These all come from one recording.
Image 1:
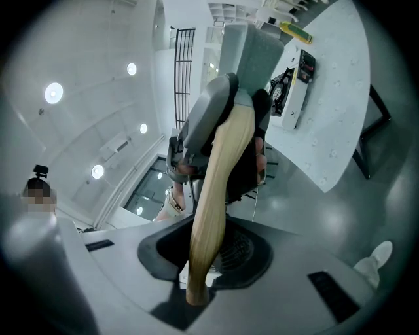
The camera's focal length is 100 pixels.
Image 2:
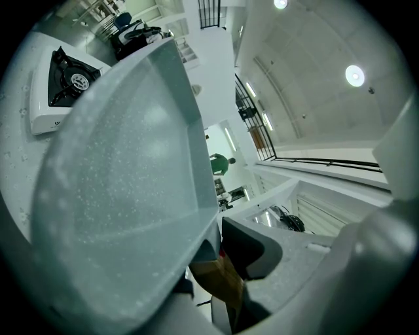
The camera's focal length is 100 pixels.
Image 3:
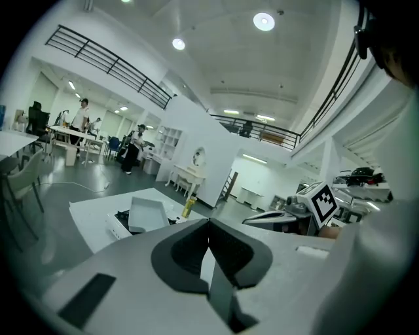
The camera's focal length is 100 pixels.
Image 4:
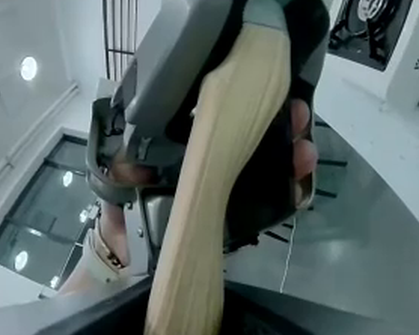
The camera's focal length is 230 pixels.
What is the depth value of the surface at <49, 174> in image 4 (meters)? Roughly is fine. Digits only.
4.7

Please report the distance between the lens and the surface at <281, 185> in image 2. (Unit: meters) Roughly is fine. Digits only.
1.6

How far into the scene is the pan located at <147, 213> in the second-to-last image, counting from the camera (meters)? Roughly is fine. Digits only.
0.4

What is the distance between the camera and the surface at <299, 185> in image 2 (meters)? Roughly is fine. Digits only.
1.4

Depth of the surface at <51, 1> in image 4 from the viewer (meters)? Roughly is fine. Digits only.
4.0

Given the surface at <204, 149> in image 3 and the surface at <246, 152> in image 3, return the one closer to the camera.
surface at <204, 149> in image 3

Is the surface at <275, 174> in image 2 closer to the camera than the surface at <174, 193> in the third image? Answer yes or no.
Yes

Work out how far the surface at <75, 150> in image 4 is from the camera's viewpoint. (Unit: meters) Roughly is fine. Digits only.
5.4

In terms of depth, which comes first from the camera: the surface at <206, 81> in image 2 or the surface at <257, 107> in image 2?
surface at <206, 81> in image 2

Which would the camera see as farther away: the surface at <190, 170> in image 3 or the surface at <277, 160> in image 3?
surface at <277, 160> in image 3

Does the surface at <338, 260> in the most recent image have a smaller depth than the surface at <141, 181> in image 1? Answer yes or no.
Yes

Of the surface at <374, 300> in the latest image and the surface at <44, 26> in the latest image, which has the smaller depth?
surface at <374, 300> in the latest image

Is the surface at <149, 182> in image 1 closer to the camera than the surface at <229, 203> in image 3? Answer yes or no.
No

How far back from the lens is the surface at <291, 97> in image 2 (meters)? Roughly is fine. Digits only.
3.6

